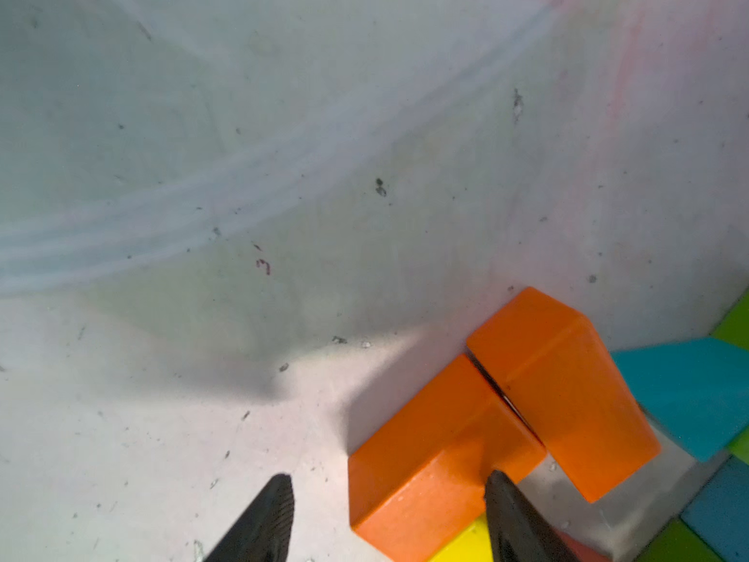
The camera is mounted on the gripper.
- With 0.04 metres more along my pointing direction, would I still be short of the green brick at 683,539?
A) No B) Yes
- A
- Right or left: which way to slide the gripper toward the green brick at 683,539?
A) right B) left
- A
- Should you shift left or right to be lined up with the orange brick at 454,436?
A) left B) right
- B
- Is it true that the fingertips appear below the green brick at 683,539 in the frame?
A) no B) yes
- A
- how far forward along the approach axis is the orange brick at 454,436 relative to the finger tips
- 0.006 metres
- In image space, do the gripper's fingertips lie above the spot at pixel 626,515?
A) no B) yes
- B
